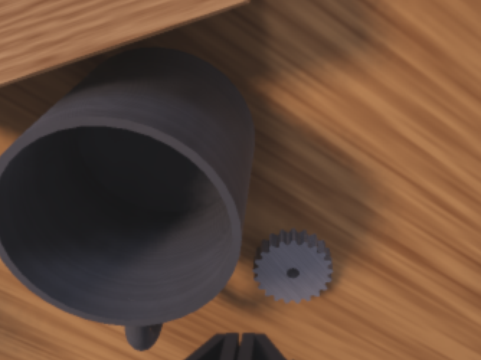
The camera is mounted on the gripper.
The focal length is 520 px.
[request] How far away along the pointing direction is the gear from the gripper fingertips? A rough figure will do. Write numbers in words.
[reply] fourteen centimetres
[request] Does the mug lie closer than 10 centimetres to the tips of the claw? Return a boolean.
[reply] false
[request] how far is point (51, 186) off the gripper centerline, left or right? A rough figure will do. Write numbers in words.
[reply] left by nine centimetres
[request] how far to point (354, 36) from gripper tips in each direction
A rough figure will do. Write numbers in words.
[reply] right by three centimetres; up by one centimetre; forward by fifteen centimetres
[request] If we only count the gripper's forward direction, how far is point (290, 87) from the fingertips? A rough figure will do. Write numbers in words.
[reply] fifteen centimetres
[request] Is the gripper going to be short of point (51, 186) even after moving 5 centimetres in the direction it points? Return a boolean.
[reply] true
